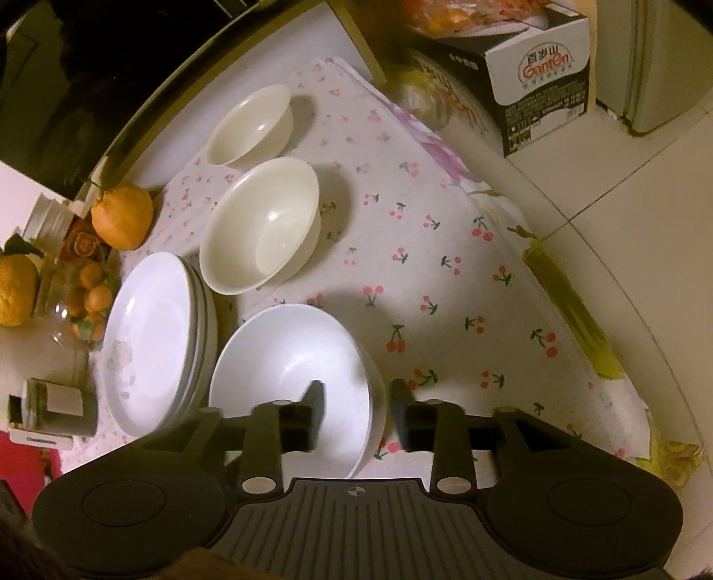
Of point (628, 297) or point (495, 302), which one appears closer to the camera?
point (495, 302)

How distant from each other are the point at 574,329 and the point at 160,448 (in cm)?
19.0

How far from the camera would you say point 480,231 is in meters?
0.192

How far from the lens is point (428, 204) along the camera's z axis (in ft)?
0.700

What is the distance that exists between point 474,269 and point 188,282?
0.207 meters

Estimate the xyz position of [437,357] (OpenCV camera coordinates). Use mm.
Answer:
(46, 27, 186)

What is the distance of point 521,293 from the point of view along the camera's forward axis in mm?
173

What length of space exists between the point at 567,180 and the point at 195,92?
0.603m

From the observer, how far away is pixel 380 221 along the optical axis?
22.6 cm

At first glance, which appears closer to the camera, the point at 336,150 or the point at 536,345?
the point at 536,345

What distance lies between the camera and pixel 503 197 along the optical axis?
0.210m

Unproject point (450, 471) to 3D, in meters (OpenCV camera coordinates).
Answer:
(0.019, 0.033, 0.061)

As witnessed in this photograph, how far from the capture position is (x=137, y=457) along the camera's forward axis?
0.182 feet

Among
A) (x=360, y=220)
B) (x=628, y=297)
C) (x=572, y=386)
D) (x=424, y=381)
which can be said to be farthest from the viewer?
(x=628, y=297)

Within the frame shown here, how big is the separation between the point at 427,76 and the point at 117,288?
66.5cm

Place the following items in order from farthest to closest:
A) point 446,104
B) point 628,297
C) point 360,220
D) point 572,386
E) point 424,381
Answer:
point 446,104 → point 628,297 → point 360,220 → point 424,381 → point 572,386

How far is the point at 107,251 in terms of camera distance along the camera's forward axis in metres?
0.410

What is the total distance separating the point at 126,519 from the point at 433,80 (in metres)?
0.726

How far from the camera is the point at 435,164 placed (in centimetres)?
21.7

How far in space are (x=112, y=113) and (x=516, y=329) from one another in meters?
0.472

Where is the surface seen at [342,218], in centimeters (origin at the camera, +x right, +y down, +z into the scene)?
(-1.1, -6.8, 24.5)

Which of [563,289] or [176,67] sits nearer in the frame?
[563,289]

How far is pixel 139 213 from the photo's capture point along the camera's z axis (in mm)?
363
